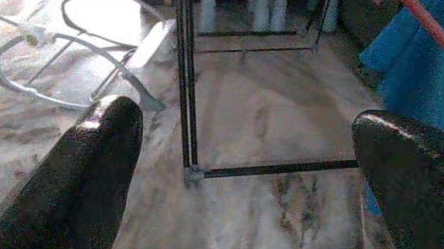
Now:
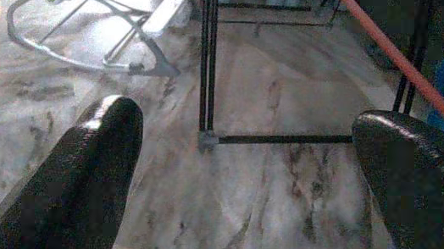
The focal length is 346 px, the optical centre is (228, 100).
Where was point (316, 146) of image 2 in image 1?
[305, 175]
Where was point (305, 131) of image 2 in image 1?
[294, 159]
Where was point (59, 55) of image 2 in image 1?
[46, 96]
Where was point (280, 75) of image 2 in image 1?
[266, 102]
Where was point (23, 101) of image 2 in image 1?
[9, 144]
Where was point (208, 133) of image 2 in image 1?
[193, 167]
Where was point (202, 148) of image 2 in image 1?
[188, 183]
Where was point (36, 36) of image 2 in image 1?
[24, 78]
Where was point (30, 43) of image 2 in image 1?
[16, 86]
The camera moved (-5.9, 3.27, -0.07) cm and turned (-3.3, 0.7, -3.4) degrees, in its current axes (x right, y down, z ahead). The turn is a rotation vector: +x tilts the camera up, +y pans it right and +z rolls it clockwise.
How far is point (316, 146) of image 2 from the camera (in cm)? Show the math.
Same point in image 1: (305, 175)
Lens distortion: small
With the camera's turn undone = (305, 175) rotated by (3.3, -0.7, 3.4) degrees = (296, 158)
Disparity in x = 296 - 316 = -20 px
Pixels from centre = 296 - 228 = 68 px
Depth = (focal length × move right - pixels from centre × move ahead) / disparity = (346 × (-5.9) - 68 × (-0.07)) / (-20) = (-2041.4 - (-4.76)) / (-20) = -2036.64 / (-20) = 101.8 cm
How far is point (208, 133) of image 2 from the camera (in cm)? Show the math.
Same point in image 1: (193, 167)
Lens distortion: small
With the camera's turn undone = (193, 167) rotated by (3.3, -0.7, 3.4) degrees = (186, 144)
Disparity in x = 186 - 208 = -22 px
Pixels from centre = 186 - 228 = -42 px
Depth = (focal length × move right - pixels from centre × move ahead) / disparity = (346 × (-5.9) - (-42) × (-0.07)) / (-22) = (-2041.4 - 2.94) / (-22) = -2044.34 / (-22) = 92.9 cm
